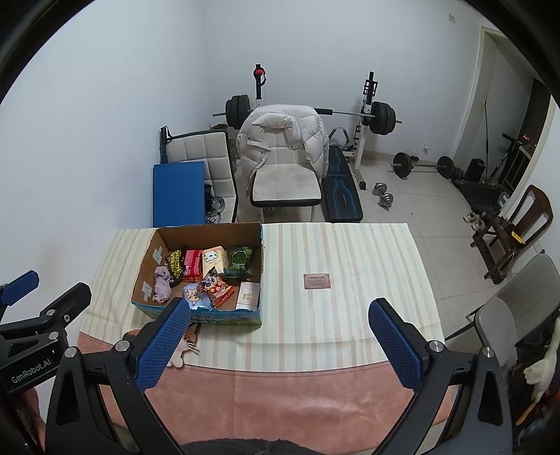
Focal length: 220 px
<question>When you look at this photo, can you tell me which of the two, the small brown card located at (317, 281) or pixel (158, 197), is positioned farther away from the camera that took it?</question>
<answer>The farther one is pixel (158, 197).</answer>
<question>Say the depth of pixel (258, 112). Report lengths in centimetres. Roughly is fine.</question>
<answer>121cm or so.</answer>
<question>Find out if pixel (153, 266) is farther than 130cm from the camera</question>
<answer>no</answer>
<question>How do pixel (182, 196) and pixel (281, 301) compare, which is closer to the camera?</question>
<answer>The nearer one is pixel (281, 301).</answer>
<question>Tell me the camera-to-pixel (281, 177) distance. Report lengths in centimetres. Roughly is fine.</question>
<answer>Its depth is about 136cm.</answer>
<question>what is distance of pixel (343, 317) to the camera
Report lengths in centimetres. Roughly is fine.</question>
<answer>52cm.</answer>
